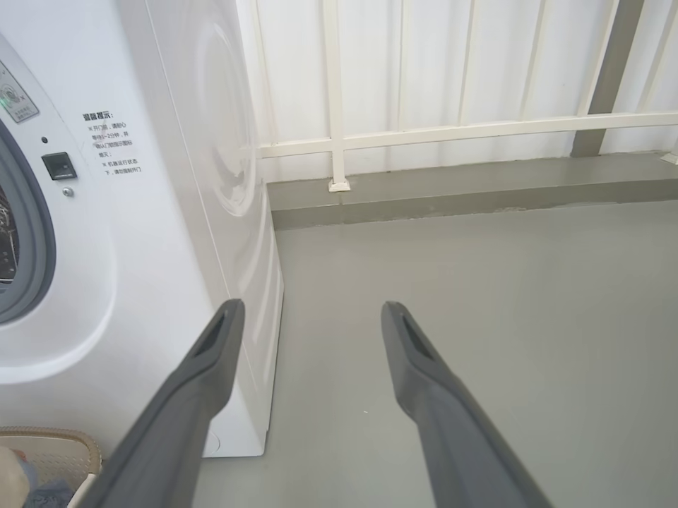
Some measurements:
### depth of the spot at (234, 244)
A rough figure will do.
0.41 m from the camera.

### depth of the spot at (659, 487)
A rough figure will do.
0.44 m from the camera.

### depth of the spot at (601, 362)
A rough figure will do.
0.60 m from the camera.

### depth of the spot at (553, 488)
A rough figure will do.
0.45 m from the camera.

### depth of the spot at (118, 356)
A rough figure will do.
0.35 m from the camera.

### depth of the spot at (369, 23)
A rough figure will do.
0.89 m from the camera.

